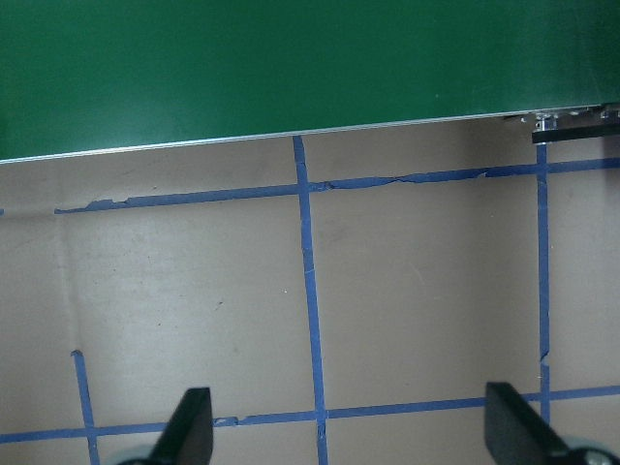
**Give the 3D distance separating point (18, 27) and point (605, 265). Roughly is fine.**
About 0.58 meters

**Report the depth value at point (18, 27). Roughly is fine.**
About 0.36 meters

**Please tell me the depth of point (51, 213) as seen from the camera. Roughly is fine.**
About 0.45 meters

